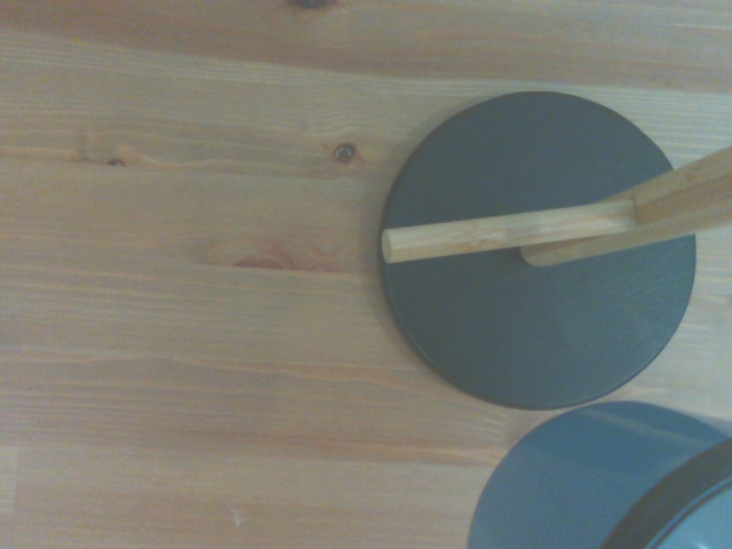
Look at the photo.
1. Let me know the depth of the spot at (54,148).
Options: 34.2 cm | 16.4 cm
34.2 cm
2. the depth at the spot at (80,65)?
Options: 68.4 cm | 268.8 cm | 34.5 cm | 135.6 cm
34.5 cm
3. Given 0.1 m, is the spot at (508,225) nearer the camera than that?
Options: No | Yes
No
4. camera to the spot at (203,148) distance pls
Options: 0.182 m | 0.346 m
0.346 m
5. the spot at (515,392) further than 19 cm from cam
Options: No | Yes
Yes
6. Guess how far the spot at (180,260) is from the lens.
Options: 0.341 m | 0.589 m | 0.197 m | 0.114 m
0.341 m
